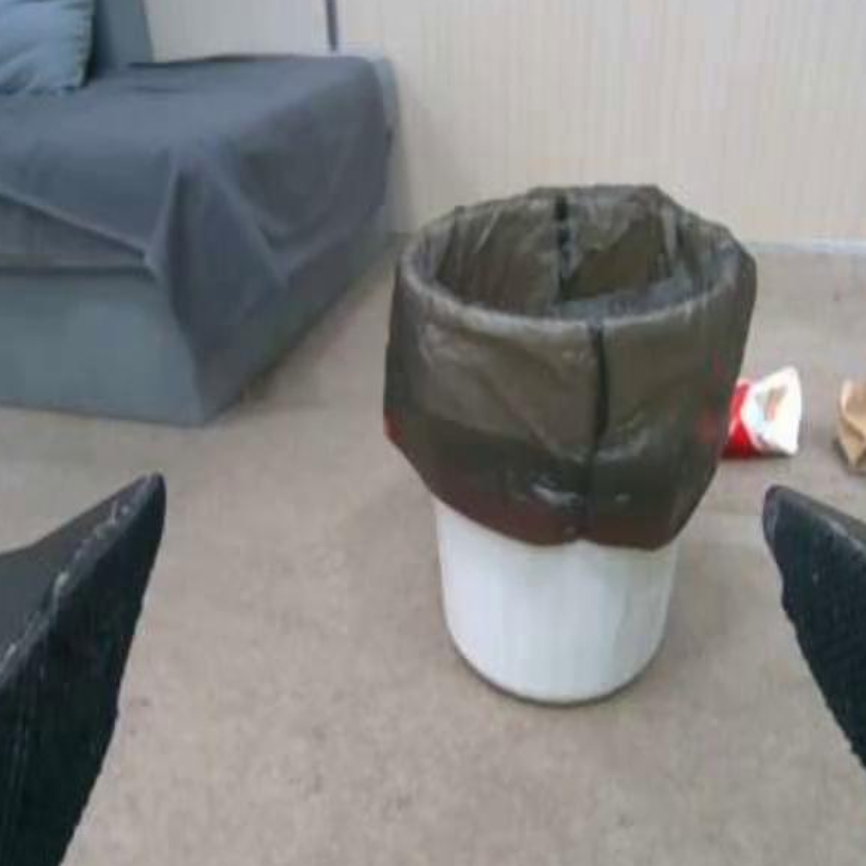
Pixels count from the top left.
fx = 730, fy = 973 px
(1) How far off is the red-and-white carton at (x=763, y=410) from whoever took this picture (centimetres)?
Solution: 85.4 centimetres
(2) Would a ruler show the trash bin at (x=564, y=443) as wider than 10 centimetres? Yes or no?
Solution: yes
(3) What distance separates the trash bin at (x=564, y=443) from the camera (centimetres)?
Solution: 48.4 centimetres
